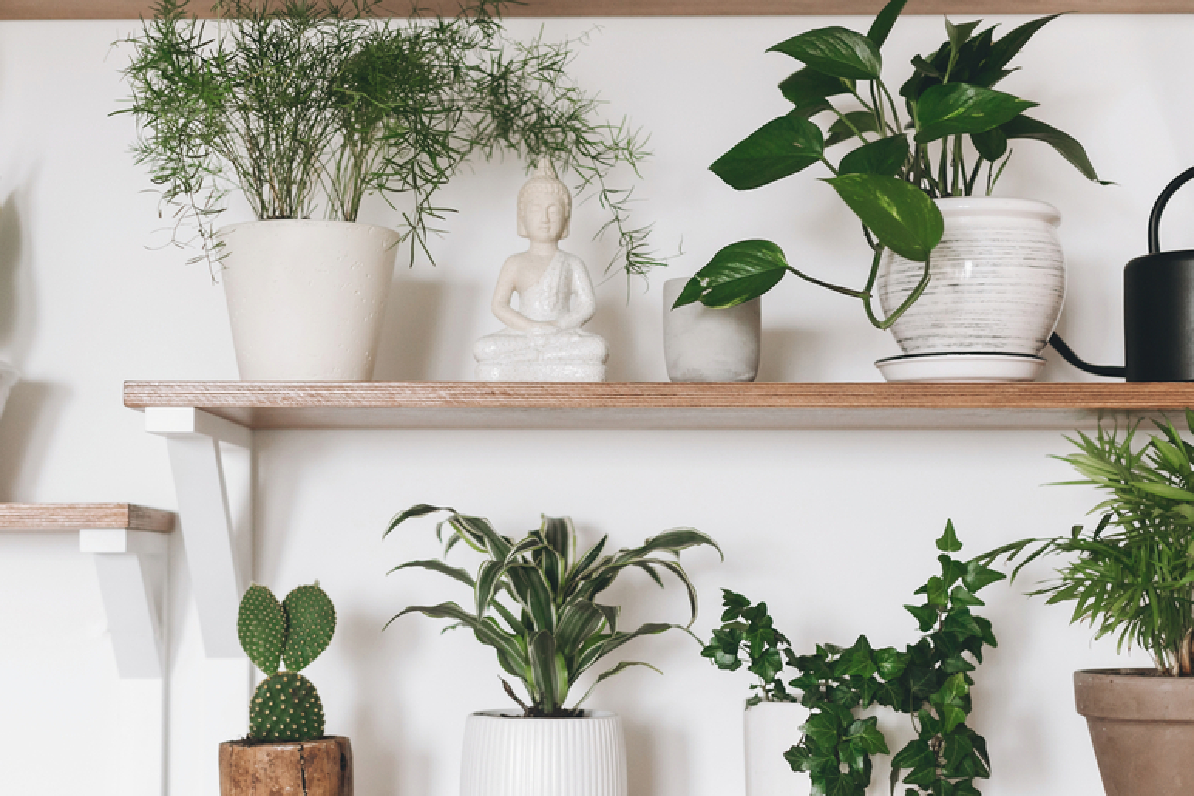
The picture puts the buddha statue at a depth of 133 cm.
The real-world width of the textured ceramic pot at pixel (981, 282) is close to 15 cm.
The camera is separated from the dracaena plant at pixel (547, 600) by 130 cm.
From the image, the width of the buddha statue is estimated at 9 cm.
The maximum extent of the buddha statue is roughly 18 cm.
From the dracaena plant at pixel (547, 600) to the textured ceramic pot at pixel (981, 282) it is 44 cm.
